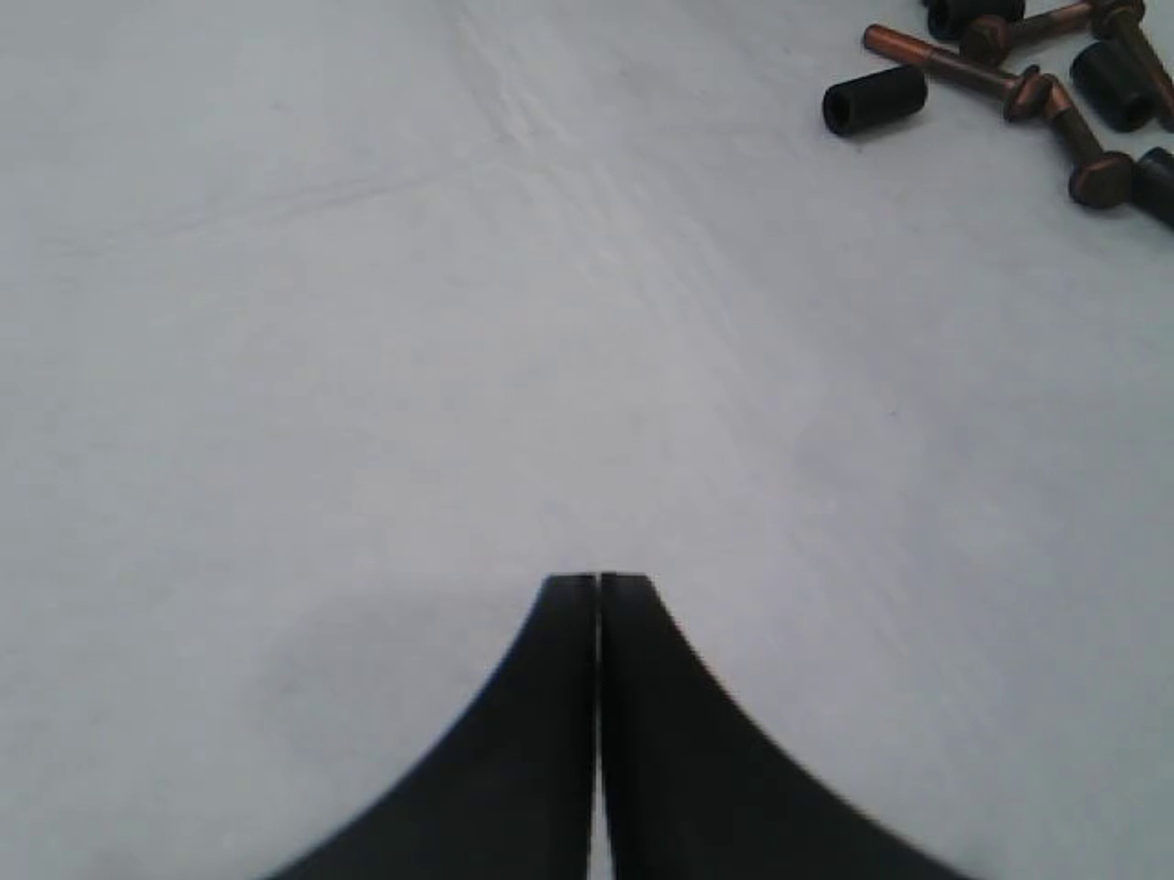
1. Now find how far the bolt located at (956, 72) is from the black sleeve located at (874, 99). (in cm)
5.2 cm.
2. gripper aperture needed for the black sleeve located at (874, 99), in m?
0.019 m.
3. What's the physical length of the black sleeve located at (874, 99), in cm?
3.9 cm.
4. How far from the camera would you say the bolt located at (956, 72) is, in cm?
35.6 cm.
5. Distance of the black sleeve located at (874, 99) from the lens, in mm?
330 mm.
